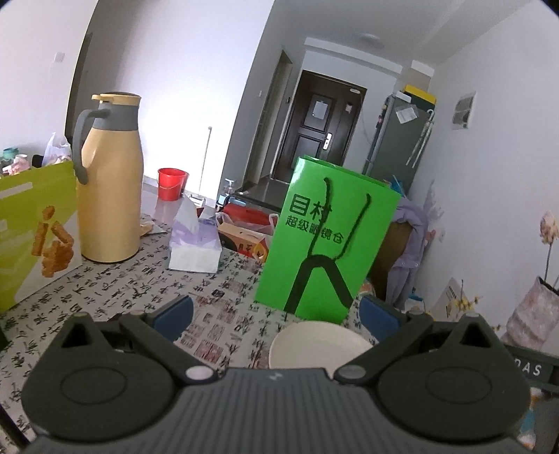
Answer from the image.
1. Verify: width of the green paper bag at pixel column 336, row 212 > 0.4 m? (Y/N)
N
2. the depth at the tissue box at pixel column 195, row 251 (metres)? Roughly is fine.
0.51 m
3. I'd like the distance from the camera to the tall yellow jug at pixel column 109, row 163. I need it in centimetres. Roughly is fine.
39 cm
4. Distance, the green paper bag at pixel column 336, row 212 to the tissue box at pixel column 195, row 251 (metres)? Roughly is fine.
0.29 m
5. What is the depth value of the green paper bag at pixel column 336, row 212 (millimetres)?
425 mm
